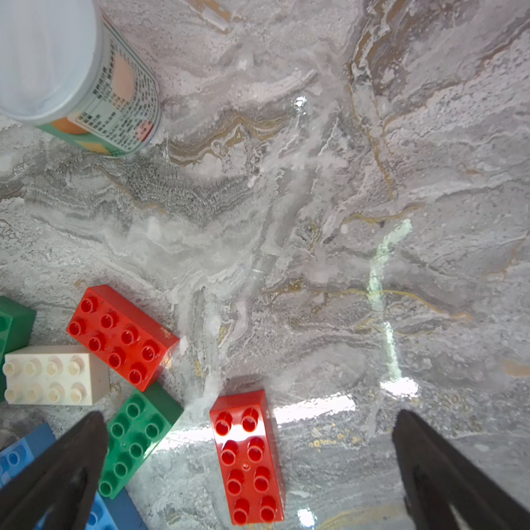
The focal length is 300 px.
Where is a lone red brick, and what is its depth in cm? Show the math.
Location: (247, 458)
Edges: (219, 465), (278, 454)
Apparent size = sqrt((278 - 219)**2 + (465 - 454)**2) = 60 px
Actual size ~ 3.4 cm
Distance = focal length * actual size / apparent size = 300 * 3.4 / 60 = 17.0 cm
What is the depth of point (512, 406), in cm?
16.5
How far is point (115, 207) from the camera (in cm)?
20.5
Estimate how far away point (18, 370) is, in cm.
19.6
